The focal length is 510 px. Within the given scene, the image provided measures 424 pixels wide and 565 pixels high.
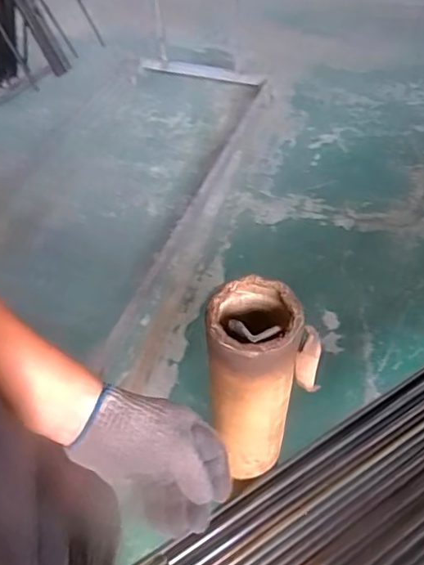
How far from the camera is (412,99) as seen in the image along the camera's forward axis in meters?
2.482

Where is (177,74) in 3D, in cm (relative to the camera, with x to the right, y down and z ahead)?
(-18.5, -110.9, 271.2)

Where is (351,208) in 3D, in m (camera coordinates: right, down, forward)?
(0.580, -0.310, 2.084)

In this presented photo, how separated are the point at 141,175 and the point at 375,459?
189.0 cm

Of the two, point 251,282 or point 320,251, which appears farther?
point 320,251

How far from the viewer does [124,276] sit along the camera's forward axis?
1.941 meters

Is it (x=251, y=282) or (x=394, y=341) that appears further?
(x=394, y=341)

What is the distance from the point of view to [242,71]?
2.590 m

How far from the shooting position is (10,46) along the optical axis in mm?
1441

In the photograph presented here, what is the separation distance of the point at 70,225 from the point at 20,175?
1.454 feet

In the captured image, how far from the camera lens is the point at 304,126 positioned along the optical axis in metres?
2.405

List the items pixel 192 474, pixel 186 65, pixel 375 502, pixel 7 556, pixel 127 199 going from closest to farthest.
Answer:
pixel 7 556
pixel 192 474
pixel 375 502
pixel 127 199
pixel 186 65

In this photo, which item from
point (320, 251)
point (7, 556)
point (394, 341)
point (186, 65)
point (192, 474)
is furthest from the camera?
point (186, 65)

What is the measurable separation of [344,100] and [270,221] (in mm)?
910

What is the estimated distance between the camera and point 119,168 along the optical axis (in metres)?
2.387

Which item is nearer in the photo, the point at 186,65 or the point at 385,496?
the point at 385,496

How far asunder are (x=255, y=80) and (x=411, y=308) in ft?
4.696

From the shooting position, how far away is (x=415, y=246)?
1.926m

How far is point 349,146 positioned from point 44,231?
1410mm

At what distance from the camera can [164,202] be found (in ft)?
7.216

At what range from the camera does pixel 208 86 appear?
2662mm

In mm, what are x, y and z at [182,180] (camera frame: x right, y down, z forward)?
(-133, -459, 2279)

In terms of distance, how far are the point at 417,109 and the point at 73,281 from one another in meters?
1.810
